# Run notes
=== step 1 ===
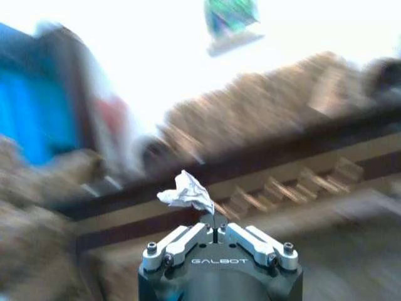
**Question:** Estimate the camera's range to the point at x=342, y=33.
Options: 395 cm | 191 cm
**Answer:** 191 cm

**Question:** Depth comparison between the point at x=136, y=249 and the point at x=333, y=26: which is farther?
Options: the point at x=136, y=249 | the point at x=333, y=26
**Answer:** the point at x=333, y=26

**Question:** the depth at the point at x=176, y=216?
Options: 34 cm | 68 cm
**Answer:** 68 cm

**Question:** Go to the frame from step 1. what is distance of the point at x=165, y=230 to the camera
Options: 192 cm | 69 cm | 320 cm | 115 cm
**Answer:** 69 cm

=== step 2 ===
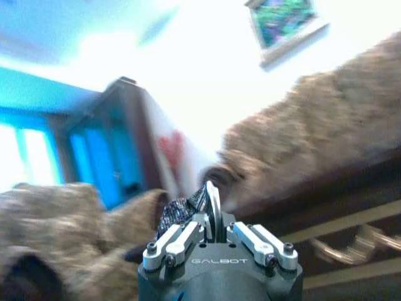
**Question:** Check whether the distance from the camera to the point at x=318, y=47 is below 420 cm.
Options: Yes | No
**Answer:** Yes

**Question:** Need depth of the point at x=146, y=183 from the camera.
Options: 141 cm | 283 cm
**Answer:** 283 cm

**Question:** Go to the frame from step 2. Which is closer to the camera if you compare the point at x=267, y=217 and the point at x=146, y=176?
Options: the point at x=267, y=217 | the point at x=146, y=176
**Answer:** the point at x=267, y=217

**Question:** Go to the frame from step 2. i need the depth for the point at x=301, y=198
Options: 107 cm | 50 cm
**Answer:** 50 cm

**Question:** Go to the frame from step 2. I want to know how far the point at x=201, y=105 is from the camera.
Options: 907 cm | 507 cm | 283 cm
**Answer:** 283 cm

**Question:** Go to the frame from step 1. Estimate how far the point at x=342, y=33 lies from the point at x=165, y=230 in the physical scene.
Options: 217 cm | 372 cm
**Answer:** 217 cm

